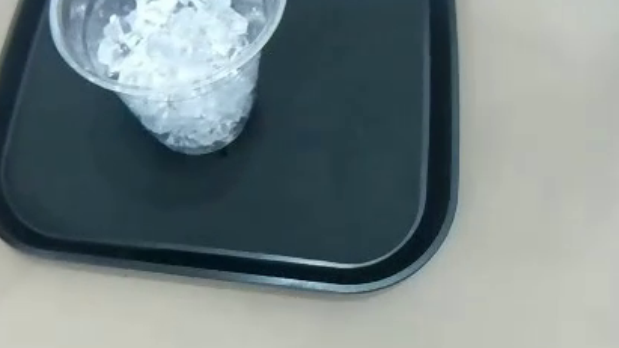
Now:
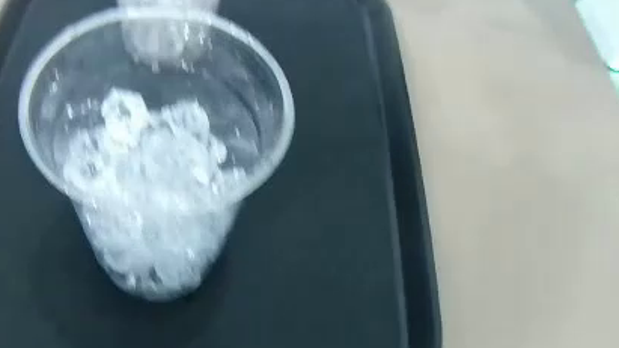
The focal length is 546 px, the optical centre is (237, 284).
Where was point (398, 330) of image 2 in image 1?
[419, 192]
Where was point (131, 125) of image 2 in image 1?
[161, 7]
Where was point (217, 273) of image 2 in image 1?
[250, 126]
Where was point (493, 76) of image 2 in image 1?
out of view
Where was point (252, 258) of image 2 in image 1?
[285, 118]
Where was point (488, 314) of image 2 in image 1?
[515, 185]
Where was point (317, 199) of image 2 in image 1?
[351, 64]
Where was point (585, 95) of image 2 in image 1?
out of view
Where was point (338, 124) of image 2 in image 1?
out of view
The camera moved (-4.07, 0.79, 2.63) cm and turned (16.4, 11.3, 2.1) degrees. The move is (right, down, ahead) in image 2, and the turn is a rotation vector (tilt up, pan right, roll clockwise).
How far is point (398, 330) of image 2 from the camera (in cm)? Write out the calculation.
Match in image 1: (419, 192)
Lens distortion: too large to triangulate
Depth ≈ 26.3 cm
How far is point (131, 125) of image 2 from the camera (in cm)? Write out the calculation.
Match in image 1: (161, 7)
Lens distortion: too large to triangulate
Depth ≈ 21.1 cm
